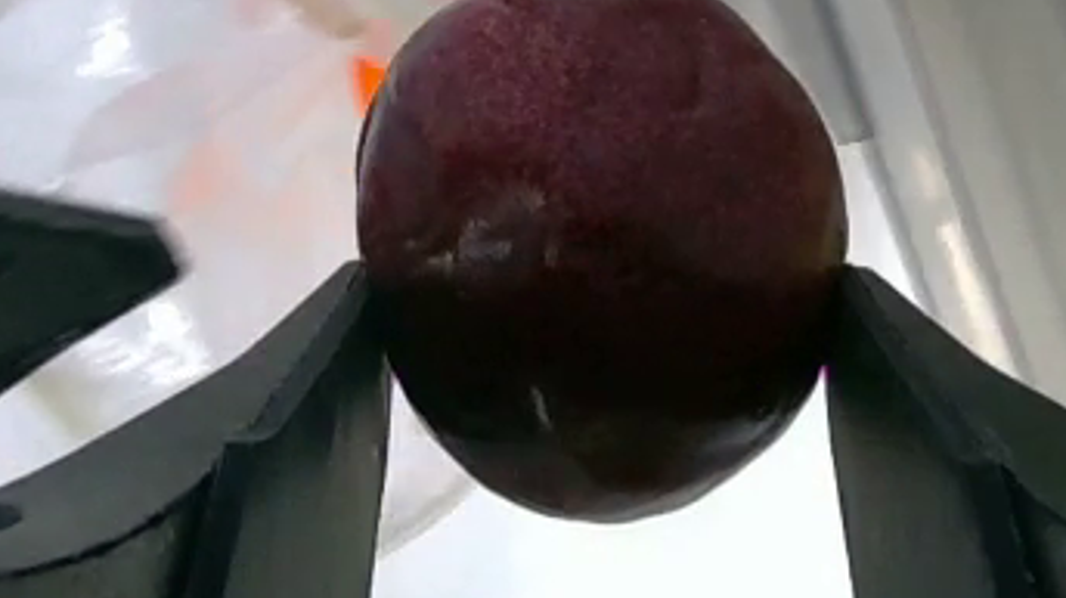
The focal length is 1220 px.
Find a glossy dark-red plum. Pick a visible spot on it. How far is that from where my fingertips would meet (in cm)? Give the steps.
Where the fingertips would meet: at (611, 289), depth ≈ 14.9 cm
Glossy dark-red plum: at (599, 243), depth ≈ 11.9 cm
Forward = object depth - fingertip depth = 11.9 - 14.9 = -3.0 cm
Right of the fingertips ≈ -0.1 cm
Down from the fingertips ≈ -0.8 cm
Total distance = √(forward² + right² + down²) = √((-3.0)² + (-0.1)² + (-0.8)²) = 3.1 cm
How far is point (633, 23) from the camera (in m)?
0.129
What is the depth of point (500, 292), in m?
0.121
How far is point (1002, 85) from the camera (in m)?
0.360
